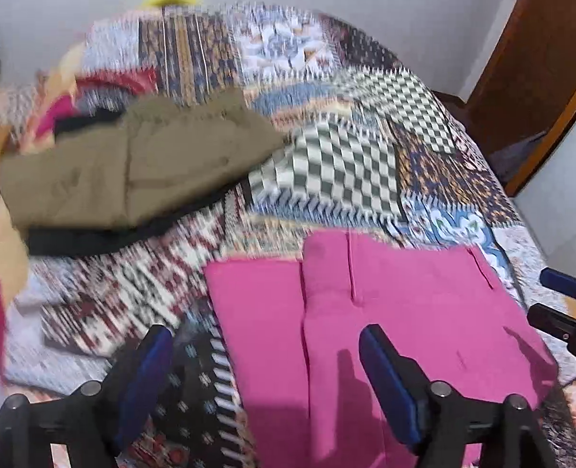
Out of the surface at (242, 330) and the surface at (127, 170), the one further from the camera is the surface at (127, 170).
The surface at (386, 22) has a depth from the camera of 51.3 inches.
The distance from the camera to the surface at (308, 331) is 5.9 inches.
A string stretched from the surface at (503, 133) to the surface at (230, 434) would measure 90.9 inches.
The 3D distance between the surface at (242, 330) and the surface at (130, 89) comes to 18.2 inches.
